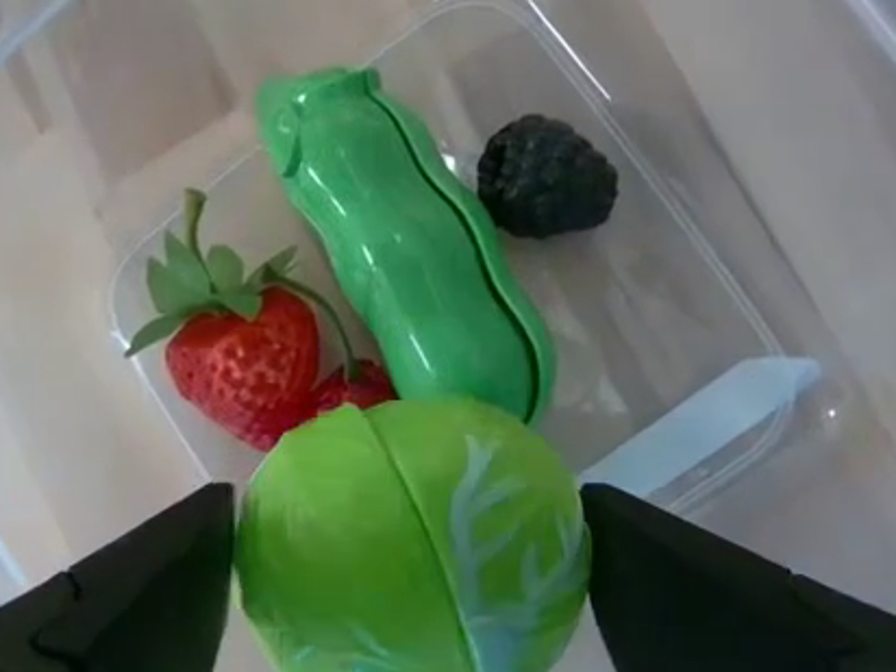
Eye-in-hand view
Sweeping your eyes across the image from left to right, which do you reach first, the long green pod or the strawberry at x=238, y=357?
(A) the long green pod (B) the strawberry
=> (B)
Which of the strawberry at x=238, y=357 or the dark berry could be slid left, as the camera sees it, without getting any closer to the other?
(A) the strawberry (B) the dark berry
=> (A)
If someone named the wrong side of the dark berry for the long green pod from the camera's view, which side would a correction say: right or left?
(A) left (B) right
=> (A)
